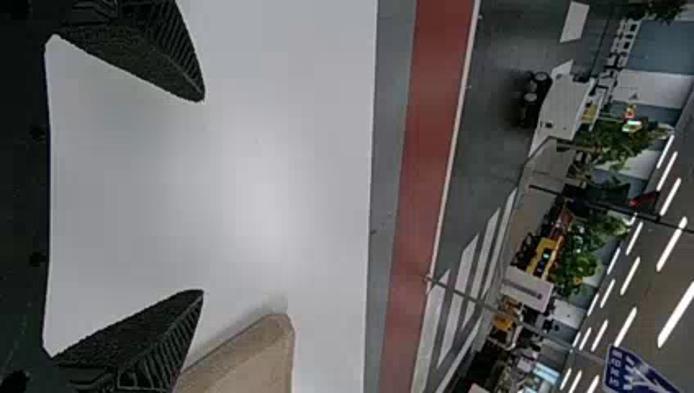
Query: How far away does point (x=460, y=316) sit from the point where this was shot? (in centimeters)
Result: Point (x=460, y=316) sits about 575.8cm away.
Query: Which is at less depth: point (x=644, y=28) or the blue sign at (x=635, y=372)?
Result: The blue sign at (x=635, y=372) is nearer.
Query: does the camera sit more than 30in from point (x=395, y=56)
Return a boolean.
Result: True
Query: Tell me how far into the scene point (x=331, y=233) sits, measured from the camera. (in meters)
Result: 0.445m from the camera.
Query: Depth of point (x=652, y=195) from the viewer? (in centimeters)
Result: Roughly 529.5cm from the viewpoint.
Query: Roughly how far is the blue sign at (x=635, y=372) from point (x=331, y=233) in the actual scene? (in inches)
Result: Best guess: 129.8in.
